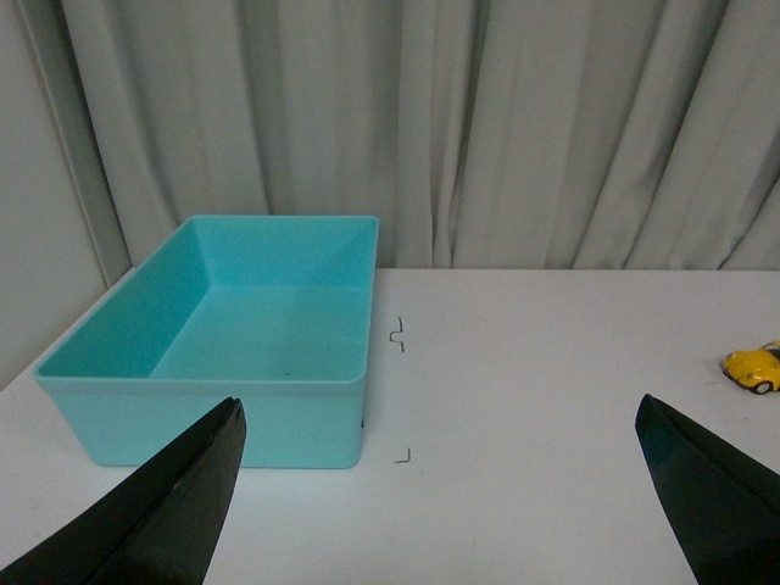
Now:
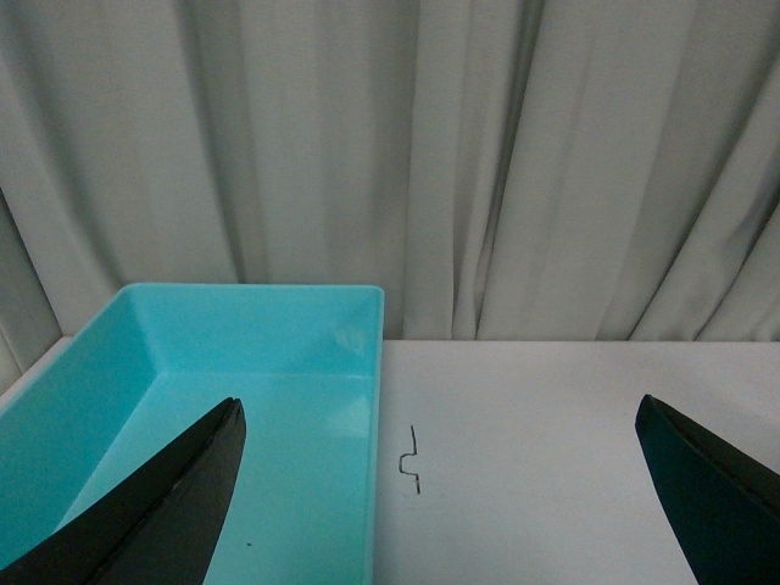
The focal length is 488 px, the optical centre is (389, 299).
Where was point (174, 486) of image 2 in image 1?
on the gripper
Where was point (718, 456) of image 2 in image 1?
on the gripper
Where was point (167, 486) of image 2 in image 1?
on the gripper
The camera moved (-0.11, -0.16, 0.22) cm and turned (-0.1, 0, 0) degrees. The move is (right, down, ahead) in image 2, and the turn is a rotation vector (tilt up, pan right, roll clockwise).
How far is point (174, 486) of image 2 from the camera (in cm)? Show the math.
Match in image 1: it moves with the camera, so can't triangulate
Depth ≈ 7.3 cm
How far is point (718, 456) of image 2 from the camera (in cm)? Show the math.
Match in image 1: it moves with the camera, so can't triangulate
Depth ≈ 8.0 cm
